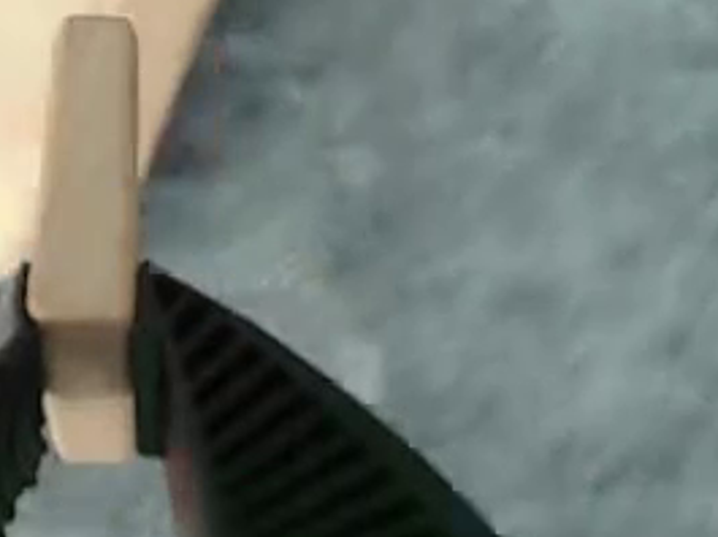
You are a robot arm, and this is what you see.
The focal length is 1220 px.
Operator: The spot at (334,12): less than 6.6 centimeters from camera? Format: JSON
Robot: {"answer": false}
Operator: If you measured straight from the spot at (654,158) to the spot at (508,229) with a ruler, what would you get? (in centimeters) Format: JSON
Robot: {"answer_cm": 2.0}
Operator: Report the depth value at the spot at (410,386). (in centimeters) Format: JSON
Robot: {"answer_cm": 16.2}
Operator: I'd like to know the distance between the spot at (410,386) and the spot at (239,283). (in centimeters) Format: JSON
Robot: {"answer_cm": 2.6}
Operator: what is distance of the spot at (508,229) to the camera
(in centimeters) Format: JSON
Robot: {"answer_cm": 15.8}
